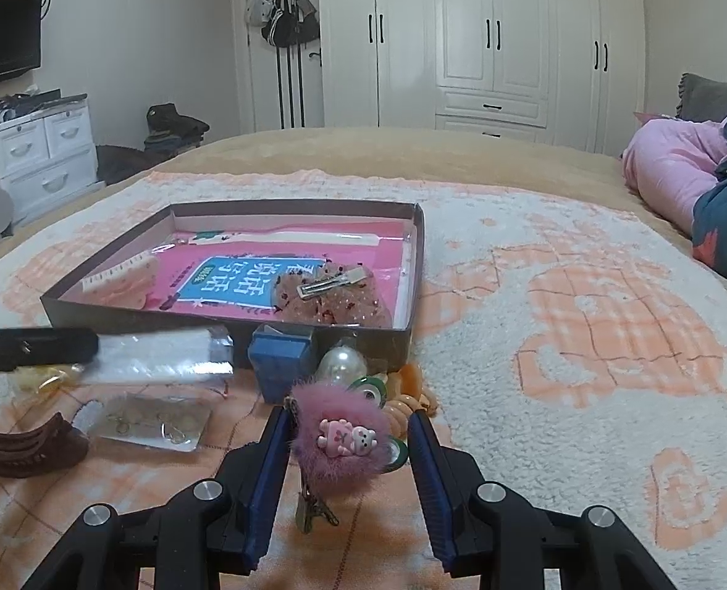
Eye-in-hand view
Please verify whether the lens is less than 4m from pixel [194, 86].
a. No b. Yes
b. Yes
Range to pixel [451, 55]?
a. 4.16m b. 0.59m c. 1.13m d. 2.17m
d. 2.17m
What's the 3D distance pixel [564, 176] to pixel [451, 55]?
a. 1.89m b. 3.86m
a. 1.89m
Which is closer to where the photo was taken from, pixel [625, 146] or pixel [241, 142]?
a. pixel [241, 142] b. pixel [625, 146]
a. pixel [241, 142]
